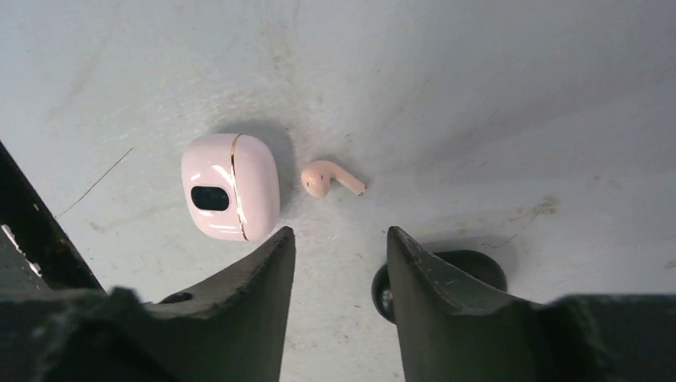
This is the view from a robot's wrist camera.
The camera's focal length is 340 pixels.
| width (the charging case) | 0.044 m |
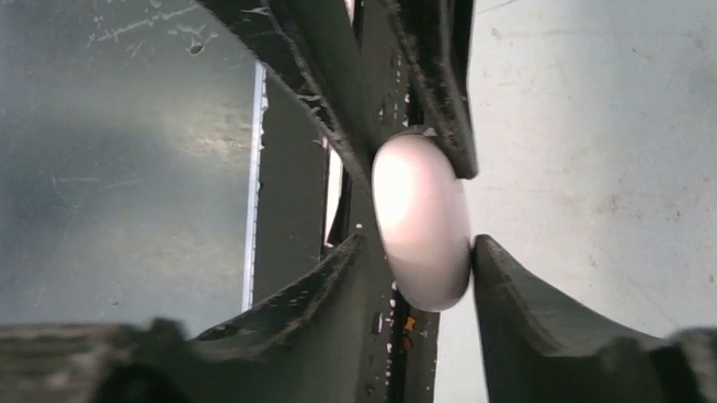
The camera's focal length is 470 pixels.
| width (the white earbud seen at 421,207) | 0.024 m |
